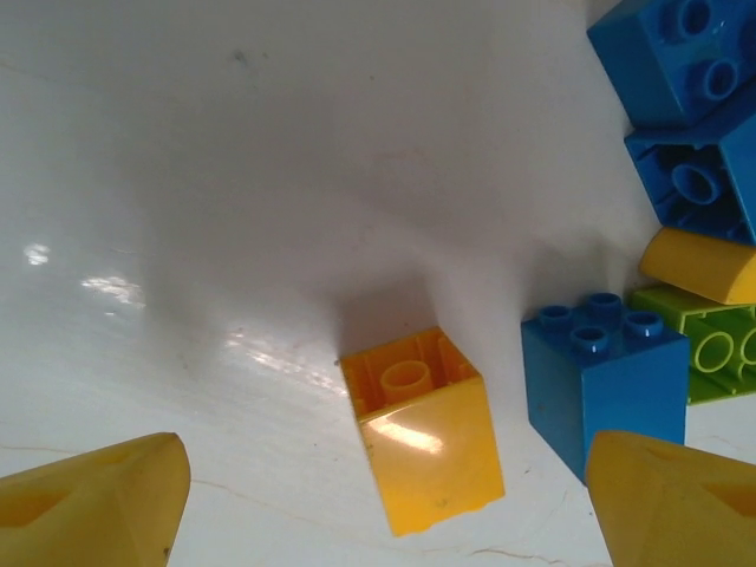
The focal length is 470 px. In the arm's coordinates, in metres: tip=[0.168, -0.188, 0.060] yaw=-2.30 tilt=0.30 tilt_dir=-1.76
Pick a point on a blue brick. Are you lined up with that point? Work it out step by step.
Blue brick: pixel (603, 384)
Spot straight below the gripper: (371, 420)
Gap right in the image ~ 0.060 m
Gap up in the image ~ 0.001 m
Image right, in the arm's axes = (cos(yaw), sin(yaw)) = (cos(-2.30), sin(-2.30)) = (-0.666, -0.746)
Image up, in the arm's axes = (-sin(yaw), cos(yaw)) = (0.746, -0.666)
Move = gap right * image right + gap up * image up = 0.060 * (-0.666, -0.746) + 0.001 * (0.746, -0.666) = (-0.039, -0.045) m
Goal = tip + move = (0.168, -0.188) + (-0.039, -0.045) = (0.129, -0.233) m
Distance to move = sqrt((-0.039)**2 + (-0.045)**2) = 0.060 m
Lined up (within 0.02 m)? 0.060 >= 0.02, so no
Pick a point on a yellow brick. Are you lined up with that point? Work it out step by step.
Yellow brick: pixel (425, 431)
Spot straight below the gripper: (371, 420)
Gap right in the image ~ 0.012 m
Gap up in the image ~ -0.005 m
Image right, in the arm's axes = (cos(yaw), sin(yaw)) = (cos(-2.30), sin(-2.30)) = (-0.666, -0.746)
Image up, in the arm's axes = (-sin(yaw), cos(yaw)) = (0.746, -0.666)
Move = gap right * image right + gap up * image up = 0.012 * (-0.666, -0.746) + (-0.005) * (0.746, -0.666) = (-0.012, -0.006) m
Goal = tip + move = (0.168, -0.188) + (-0.012, -0.006) = (0.156, -0.194) m
Distance to move = sqrt((-0.012)**2 + (-0.006)**2) = 0.013 m
Lined up (within 0.02 m)? 0.013 < 0.02, so yes
